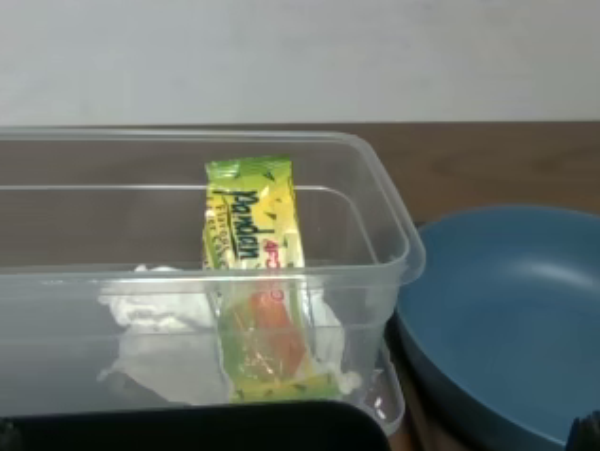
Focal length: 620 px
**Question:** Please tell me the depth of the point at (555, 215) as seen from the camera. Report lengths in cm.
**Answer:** 39.6 cm.

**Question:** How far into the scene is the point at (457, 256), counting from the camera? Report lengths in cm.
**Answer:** 37.8 cm.

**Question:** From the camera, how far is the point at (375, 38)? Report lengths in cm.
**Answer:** 59.2 cm.

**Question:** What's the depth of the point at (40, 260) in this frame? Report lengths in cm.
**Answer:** 36.7 cm.

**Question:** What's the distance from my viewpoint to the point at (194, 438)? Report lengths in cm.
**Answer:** 25.4 cm.

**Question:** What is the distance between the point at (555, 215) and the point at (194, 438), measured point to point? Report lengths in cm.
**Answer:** 26.9 cm.

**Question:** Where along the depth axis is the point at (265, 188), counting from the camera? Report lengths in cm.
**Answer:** 32.6 cm.

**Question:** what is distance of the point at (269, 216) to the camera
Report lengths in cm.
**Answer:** 31.9 cm.

